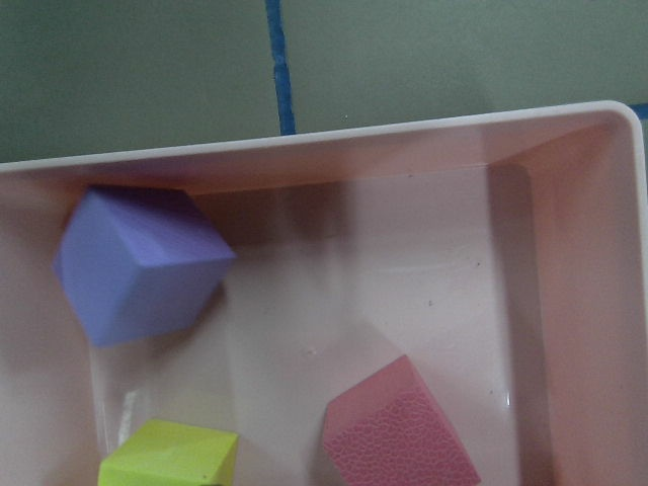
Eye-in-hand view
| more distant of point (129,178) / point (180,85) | point (180,85) |
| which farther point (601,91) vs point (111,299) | point (601,91) |
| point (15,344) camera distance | 10 inches |
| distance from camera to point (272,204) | 12 inches |
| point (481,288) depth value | 12 inches |
